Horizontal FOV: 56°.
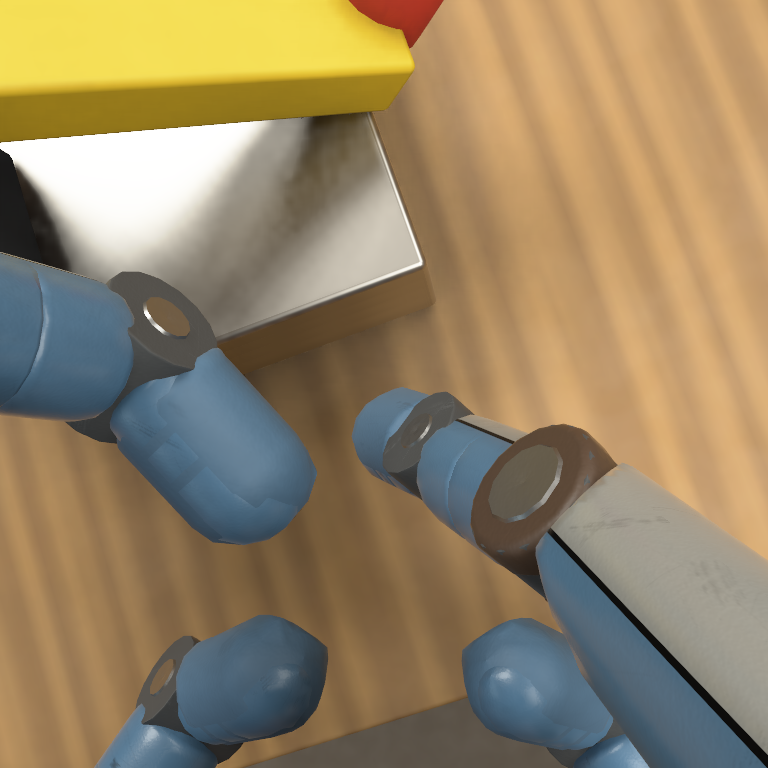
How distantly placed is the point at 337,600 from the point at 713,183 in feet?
0.558

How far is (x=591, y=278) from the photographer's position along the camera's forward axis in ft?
0.721

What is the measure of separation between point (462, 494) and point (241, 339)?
0.293 ft

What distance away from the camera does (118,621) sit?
22.9cm

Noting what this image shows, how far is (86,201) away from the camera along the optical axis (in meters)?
0.188

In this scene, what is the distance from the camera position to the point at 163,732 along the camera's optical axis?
0.146 m

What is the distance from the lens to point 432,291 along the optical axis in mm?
207

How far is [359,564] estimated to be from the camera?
22.2 centimetres

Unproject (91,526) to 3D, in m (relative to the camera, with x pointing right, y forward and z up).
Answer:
(-0.094, 0.233, -0.046)

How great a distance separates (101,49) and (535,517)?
116 millimetres

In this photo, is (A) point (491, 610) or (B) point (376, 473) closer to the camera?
(B) point (376, 473)

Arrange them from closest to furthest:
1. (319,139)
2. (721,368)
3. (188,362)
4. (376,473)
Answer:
(188,362)
(376,473)
(319,139)
(721,368)

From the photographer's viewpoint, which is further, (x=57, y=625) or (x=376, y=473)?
(x=57, y=625)

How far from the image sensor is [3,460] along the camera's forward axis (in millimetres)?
238

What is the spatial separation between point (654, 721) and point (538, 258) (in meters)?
0.173

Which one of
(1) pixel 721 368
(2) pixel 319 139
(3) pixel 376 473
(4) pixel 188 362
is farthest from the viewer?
(1) pixel 721 368

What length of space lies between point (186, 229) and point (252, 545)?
100 mm

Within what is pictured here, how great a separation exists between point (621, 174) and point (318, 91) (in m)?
0.106

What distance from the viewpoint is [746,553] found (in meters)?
0.075

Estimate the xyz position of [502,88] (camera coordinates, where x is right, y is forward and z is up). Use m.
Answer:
(0.037, 0.228, 0.093)

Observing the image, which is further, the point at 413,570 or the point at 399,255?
the point at 413,570

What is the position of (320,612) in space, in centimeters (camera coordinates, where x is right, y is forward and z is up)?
(-1.9, 22.2, -7.0)

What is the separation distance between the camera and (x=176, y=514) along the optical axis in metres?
0.230
